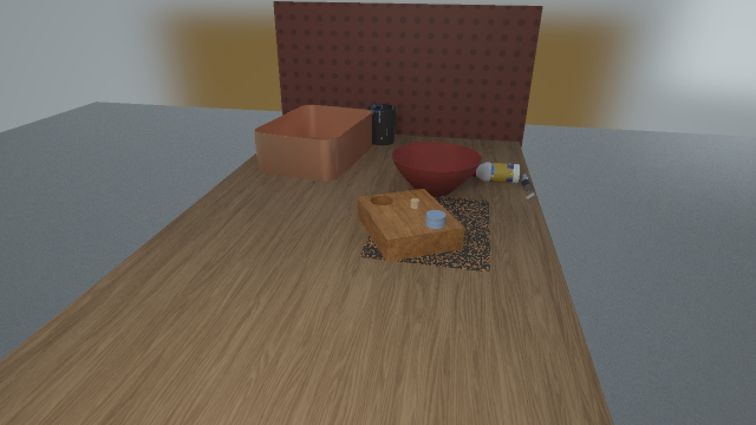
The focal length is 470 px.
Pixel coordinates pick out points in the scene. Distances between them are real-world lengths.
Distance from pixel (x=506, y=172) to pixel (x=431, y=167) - 0.198 m
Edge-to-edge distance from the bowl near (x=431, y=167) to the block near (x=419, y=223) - 0.023 m
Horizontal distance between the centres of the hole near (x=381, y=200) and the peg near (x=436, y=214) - 0.155 m
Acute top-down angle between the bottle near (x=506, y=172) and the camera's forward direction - 82 degrees
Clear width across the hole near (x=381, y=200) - 0.051 m
